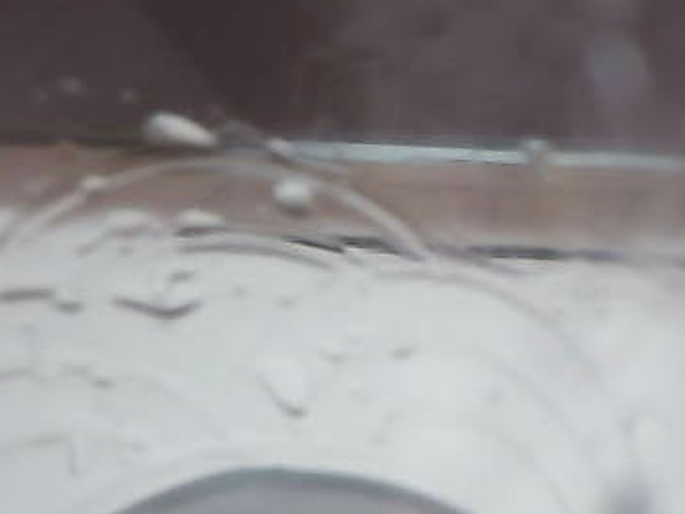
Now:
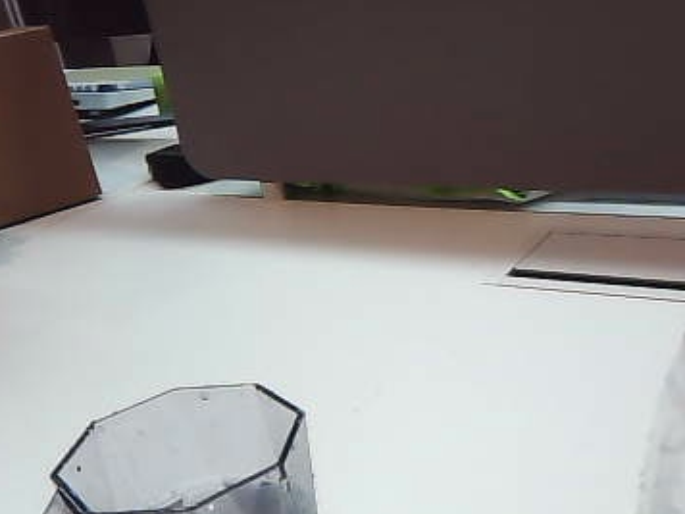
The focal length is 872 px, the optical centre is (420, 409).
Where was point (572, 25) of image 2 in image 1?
out of view
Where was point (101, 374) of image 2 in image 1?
out of view
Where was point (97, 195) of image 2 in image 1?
out of view
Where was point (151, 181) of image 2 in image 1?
out of view
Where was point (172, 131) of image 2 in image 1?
out of view
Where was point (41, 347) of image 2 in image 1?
out of view
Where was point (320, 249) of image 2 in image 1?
out of view
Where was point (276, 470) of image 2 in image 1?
out of view
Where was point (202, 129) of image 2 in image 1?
out of view
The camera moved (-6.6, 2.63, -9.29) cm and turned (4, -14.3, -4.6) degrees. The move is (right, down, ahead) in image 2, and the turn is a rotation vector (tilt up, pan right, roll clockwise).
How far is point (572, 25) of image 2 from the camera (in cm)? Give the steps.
Match in image 1: out of view, so can't triangulate
Estimated depth ≈ 64.3 cm
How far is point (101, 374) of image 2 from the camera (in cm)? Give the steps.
Match in image 1: out of view, so can't triangulate
Estimated depth ≈ 58.5 cm
